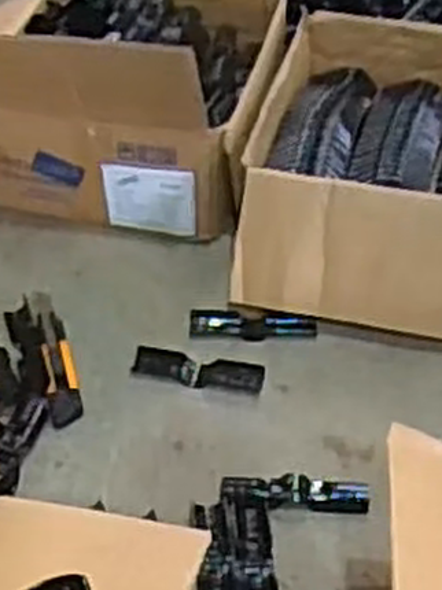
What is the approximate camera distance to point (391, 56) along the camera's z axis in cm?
137.9

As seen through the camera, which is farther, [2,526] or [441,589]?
[441,589]

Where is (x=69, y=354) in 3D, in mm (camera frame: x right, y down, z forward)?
(-153, 61, 1093)

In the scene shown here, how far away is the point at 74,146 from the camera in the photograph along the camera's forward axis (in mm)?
1198

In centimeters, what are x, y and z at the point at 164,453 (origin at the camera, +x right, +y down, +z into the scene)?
(-5.4, 14.9, 101.2)

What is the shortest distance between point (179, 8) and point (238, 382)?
567mm

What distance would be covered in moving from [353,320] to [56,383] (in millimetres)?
309

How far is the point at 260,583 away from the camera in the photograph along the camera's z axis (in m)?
0.888

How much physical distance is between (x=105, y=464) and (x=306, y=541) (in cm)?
20.2

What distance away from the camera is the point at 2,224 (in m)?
1.266

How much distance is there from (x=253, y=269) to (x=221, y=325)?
70mm

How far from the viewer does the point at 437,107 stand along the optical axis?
1.330 meters

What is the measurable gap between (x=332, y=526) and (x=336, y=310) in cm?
25.5

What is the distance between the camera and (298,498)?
96.3cm

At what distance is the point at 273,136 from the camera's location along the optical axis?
4.134ft

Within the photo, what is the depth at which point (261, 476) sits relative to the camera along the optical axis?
997mm

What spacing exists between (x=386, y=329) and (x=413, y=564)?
0.462m

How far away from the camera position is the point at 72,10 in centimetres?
133.9

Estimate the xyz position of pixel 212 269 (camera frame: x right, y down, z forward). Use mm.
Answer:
(-10, -26, 1208)
